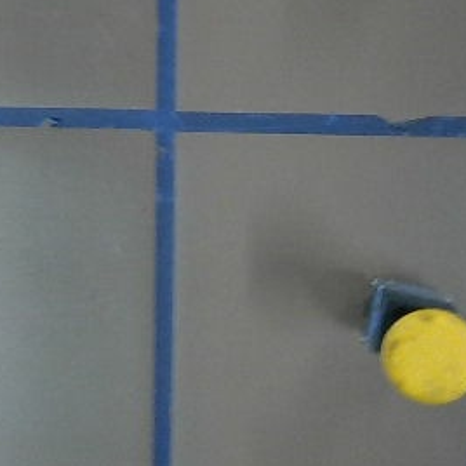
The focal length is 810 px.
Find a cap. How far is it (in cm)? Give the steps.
Location: (430, 357)
Opposite edges: (432, 308), (432, 404)
Apparent span = 404 - 308 = 96 px
Actual span ≈ 3.8 cm
Distance from the camera = focal length * actual span / apparent span = 810 * 3.8 / 96 = 32.1 cm
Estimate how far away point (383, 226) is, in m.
0.39
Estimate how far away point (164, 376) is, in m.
0.41
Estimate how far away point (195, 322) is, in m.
0.41
